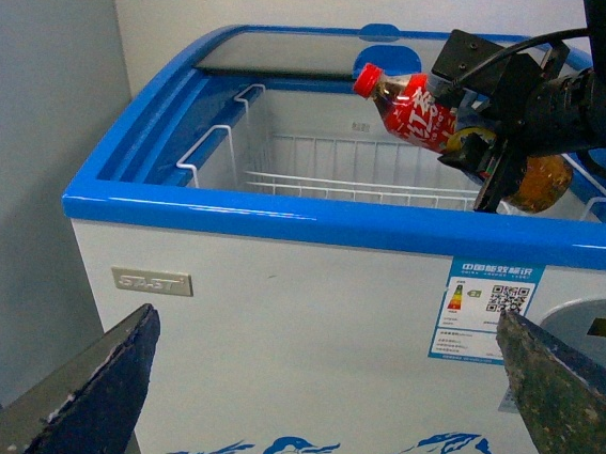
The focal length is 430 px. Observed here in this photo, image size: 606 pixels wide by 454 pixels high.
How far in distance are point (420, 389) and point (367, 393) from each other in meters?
0.049

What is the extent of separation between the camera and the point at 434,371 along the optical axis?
0.375 m

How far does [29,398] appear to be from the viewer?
0.065m

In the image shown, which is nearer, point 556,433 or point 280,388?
point 556,433

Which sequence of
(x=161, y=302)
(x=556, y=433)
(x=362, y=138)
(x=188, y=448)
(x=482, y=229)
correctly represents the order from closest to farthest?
1. (x=556, y=433)
2. (x=482, y=229)
3. (x=161, y=302)
4. (x=188, y=448)
5. (x=362, y=138)

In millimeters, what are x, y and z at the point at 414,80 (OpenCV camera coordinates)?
(99, -130, 383)

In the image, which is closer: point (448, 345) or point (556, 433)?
point (556, 433)

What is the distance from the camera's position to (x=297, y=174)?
0.855m

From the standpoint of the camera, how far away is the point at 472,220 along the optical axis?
30.8 cm

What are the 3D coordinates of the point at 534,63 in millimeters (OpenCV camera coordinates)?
(176, -124, 328)

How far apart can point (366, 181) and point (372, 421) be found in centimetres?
51.2

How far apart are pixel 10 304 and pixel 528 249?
647mm

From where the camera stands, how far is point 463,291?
0.327m

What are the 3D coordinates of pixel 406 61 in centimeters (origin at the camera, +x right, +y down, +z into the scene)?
(11.9, -19.1, 49.6)

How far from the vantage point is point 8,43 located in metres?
0.551

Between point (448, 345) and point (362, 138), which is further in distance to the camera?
point (362, 138)

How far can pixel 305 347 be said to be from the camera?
0.379m

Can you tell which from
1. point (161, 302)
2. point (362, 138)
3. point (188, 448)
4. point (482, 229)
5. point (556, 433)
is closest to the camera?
point (556, 433)

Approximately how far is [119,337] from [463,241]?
0.870ft

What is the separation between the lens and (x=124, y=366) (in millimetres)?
80

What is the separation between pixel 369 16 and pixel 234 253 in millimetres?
611

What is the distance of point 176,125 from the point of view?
0.451 meters

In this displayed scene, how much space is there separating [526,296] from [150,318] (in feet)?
1.007
